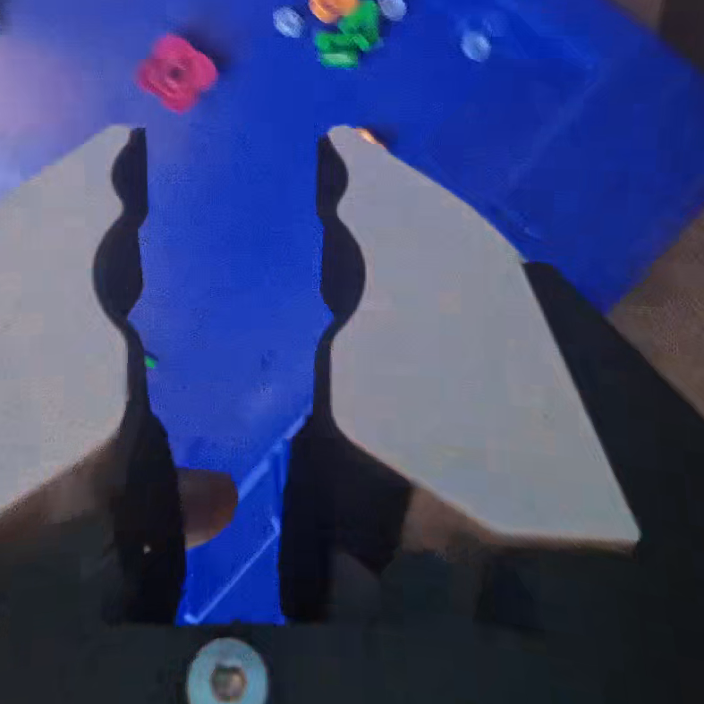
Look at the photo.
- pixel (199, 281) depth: 244 millimetres
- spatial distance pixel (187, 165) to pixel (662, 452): 180 millimetres
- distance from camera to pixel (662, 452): 79 millimetres
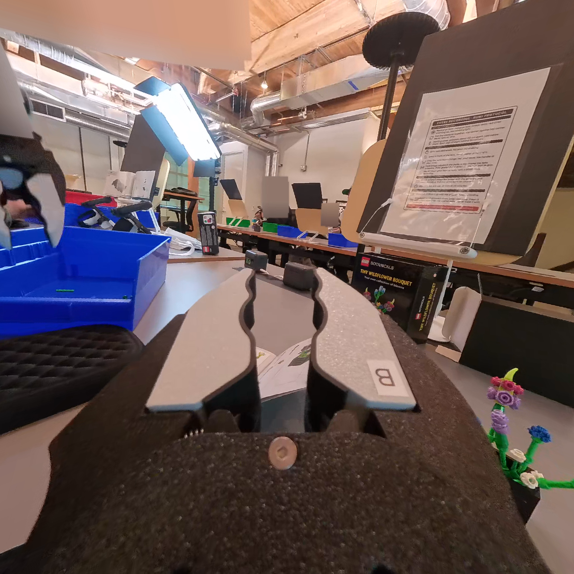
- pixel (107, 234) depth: 507 millimetres
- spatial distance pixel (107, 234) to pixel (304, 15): 4211 millimetres
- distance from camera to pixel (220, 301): 100 millimetres
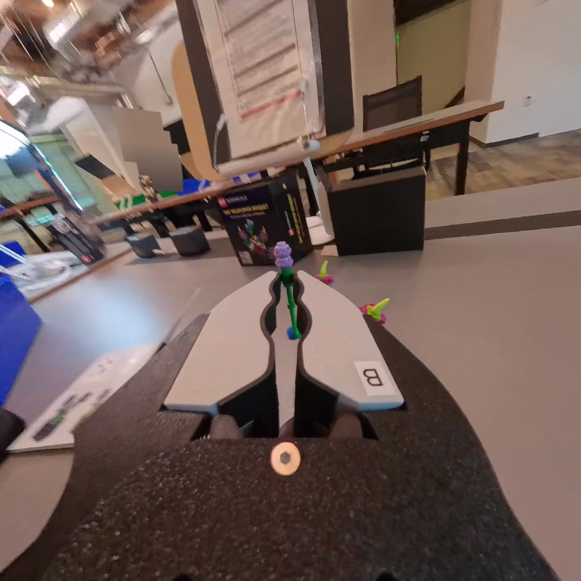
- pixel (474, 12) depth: 3472 millimetres
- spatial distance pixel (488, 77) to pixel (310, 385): 5011 millimetres
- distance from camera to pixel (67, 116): 4776 millimetres
